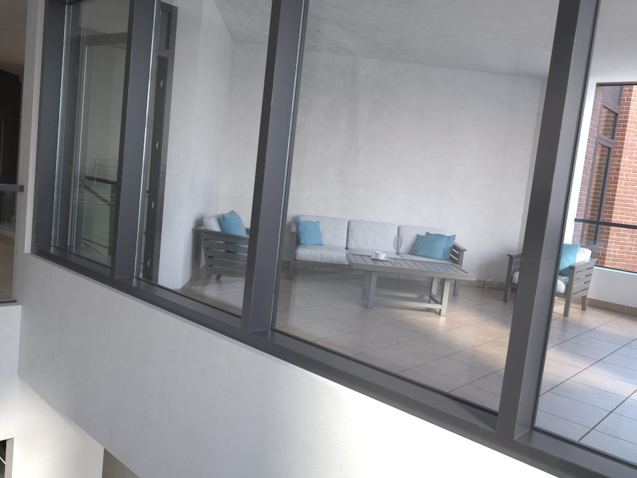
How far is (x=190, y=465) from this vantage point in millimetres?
2715

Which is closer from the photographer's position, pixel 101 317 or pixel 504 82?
pixel 504 82

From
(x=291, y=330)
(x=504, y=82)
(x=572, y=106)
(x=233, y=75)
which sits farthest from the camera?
(x=233, y=75)

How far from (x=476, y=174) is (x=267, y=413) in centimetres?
130

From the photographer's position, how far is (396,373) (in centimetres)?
210

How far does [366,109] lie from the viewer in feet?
7.22

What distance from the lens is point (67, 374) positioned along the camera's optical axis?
143 inches

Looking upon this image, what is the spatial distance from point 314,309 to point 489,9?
4.40 ft

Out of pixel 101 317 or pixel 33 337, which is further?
pixel 33 337

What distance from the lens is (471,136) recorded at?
1896 millimetres

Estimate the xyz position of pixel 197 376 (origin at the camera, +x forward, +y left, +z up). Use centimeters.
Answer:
(267, 59, -67)

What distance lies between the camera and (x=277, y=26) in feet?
7.74

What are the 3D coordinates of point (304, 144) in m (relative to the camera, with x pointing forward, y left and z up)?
(2.43, 0.06, 0.41)

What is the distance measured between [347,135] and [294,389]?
1055 millimetres

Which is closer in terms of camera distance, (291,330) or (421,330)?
(421,330)

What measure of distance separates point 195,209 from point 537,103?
185cm

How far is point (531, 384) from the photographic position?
1.71 m

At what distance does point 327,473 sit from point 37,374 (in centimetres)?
277

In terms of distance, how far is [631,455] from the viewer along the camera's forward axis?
1567 millimetres

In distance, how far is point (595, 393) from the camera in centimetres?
163

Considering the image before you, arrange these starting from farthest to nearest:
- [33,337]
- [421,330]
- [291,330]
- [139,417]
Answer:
[33,337], [139,417], [291,330], [421,330]

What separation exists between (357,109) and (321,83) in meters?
0.24

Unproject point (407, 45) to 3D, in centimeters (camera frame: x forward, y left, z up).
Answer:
(207, -33, 73)
